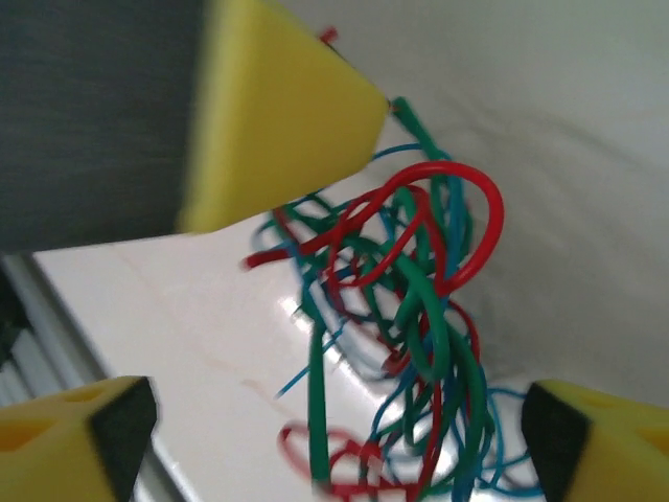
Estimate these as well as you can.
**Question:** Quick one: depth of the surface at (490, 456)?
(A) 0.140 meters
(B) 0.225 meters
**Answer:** A

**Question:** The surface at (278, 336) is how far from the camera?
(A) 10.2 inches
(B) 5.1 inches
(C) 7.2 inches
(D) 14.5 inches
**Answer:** C

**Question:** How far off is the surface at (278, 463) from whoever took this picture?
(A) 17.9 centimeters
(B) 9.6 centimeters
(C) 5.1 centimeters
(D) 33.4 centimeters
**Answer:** A

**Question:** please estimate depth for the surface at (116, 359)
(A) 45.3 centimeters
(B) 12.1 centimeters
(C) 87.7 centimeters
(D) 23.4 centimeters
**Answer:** D

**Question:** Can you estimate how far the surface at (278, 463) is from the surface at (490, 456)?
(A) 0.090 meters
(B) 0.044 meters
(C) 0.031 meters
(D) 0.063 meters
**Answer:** A

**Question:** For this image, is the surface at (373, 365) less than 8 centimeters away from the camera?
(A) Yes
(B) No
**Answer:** B

